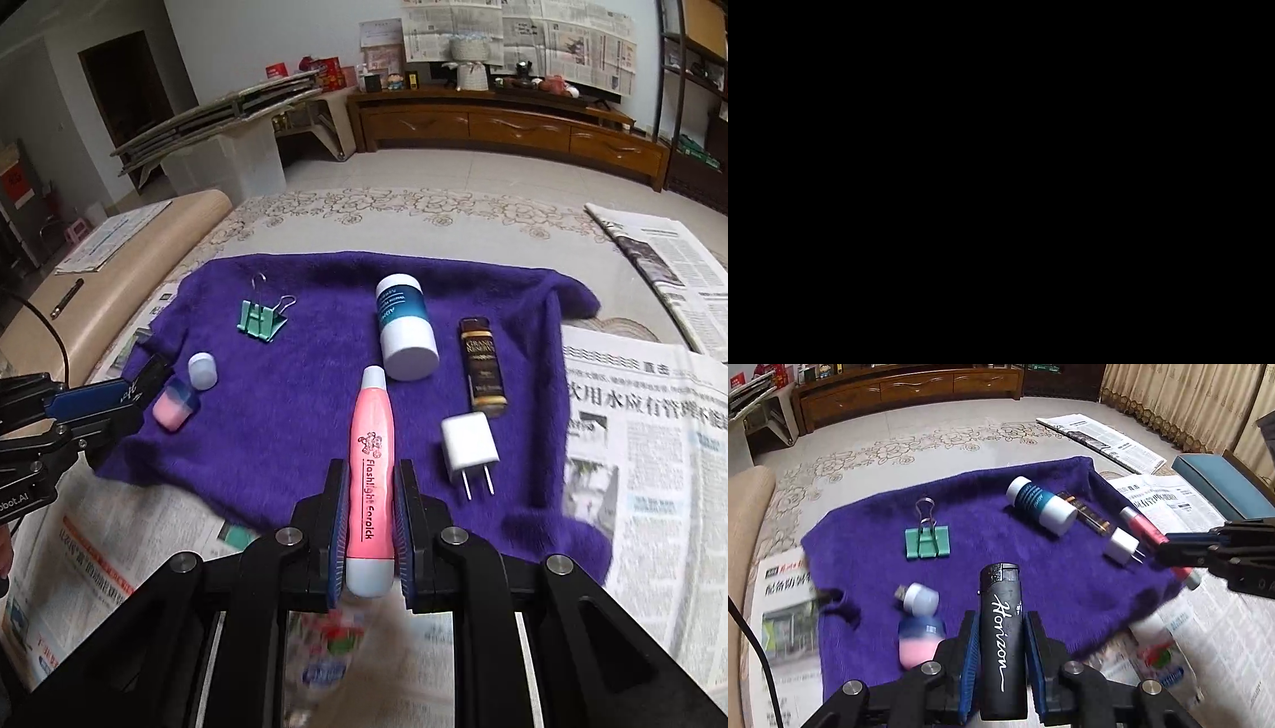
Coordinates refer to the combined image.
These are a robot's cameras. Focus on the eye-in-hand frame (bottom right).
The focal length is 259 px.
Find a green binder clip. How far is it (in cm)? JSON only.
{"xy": [927, 543], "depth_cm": 23.3}
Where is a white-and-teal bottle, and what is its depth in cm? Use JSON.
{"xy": [1042, 505], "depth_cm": 25.9}
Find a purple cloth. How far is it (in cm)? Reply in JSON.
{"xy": [963, 514], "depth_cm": 28.2}
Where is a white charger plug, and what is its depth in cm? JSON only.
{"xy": [1120, 547], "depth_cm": 24.5}
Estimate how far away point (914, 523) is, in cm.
26.0
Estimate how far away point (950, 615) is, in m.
0.202
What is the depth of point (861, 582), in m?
0.208
